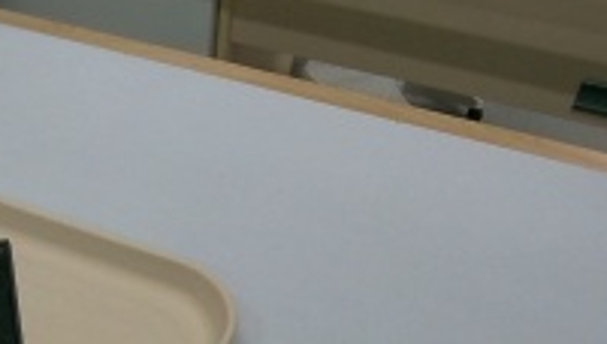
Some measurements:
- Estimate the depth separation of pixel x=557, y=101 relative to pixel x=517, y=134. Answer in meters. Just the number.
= 0.87
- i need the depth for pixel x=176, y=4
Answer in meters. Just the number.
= 1.52
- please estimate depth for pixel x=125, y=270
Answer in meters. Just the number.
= 0.24
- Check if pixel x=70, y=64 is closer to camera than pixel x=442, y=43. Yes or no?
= yes
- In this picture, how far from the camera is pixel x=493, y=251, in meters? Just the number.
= 0.30
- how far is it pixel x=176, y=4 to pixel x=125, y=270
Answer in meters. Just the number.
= 1.37
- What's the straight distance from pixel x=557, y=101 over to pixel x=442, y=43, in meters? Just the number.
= 0.25
